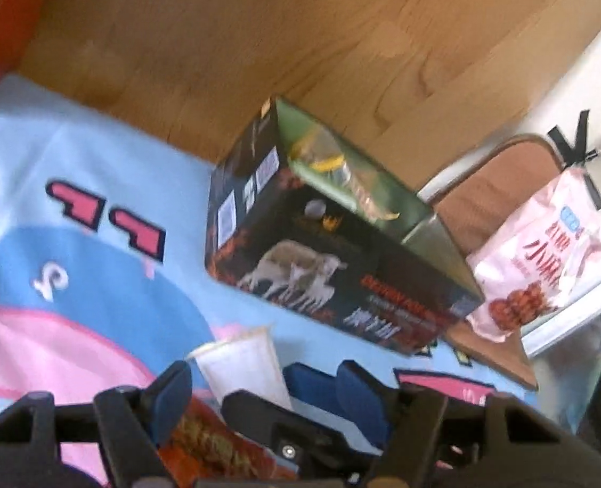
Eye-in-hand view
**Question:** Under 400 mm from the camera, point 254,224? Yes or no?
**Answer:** yes

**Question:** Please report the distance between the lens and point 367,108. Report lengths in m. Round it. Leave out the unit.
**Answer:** 0.35

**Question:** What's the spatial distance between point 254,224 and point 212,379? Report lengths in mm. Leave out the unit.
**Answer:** 86

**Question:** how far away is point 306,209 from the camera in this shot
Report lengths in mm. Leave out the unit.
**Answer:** 203

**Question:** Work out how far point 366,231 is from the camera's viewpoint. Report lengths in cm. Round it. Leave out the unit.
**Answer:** 22

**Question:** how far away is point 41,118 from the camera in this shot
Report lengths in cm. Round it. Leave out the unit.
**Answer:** 21

